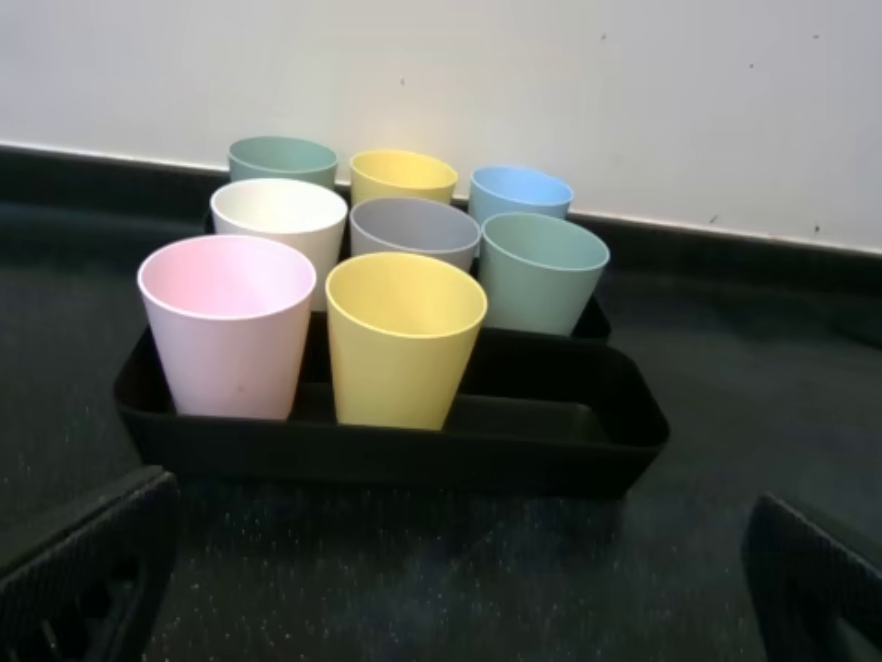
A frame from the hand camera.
> Horizontally in the photo, is the path from the green cup near (544, 245) to the yellow cup near (405, 309) to the right or to the left?
Left.
> In the picture, would the black tray near (561, 388) be moved right or left to get to the pink cup near (226, 284)?
Left.
> If the black tray near (561, 388) were slid to the green cup near (544, 245), which way would it move in the image, down or up?
Up.
